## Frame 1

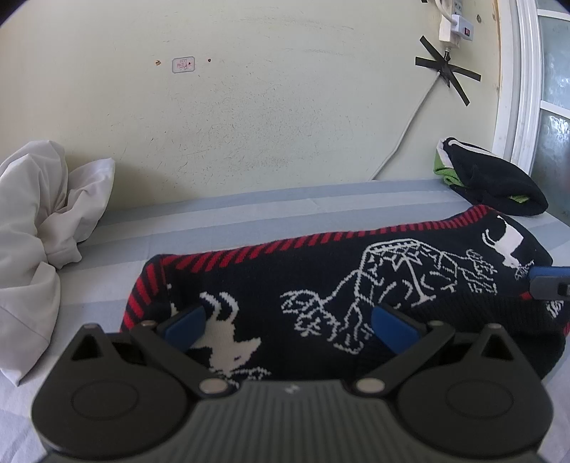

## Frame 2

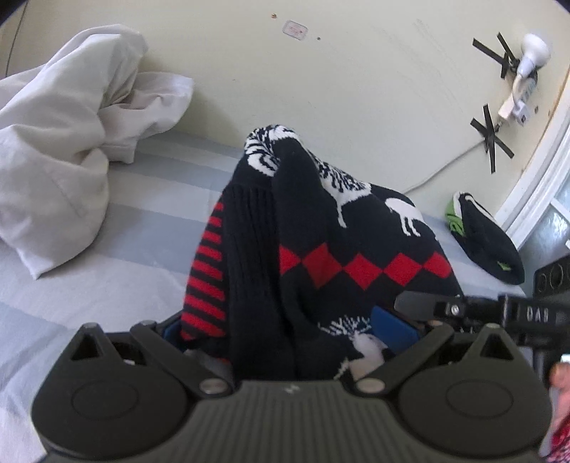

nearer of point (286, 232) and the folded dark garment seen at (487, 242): Point (286, 232).
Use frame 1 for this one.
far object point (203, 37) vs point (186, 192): Point (186, 192).
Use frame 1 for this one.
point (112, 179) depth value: 33.1 centimeters.
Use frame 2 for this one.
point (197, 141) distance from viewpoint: 41.4 centimeters.
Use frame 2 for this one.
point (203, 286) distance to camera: 13.4 centimeters.
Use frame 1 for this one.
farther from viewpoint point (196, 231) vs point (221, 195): Point (221, 195).
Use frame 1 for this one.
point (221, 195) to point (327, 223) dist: 23.5 centimeters.
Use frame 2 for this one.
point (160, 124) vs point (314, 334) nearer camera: Point (314, 334).
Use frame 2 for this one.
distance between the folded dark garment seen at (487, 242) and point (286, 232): 61.2 centimeters.
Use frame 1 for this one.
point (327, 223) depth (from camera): 36.5 centimeters.
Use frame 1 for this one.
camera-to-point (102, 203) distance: 30.3 centimeters.
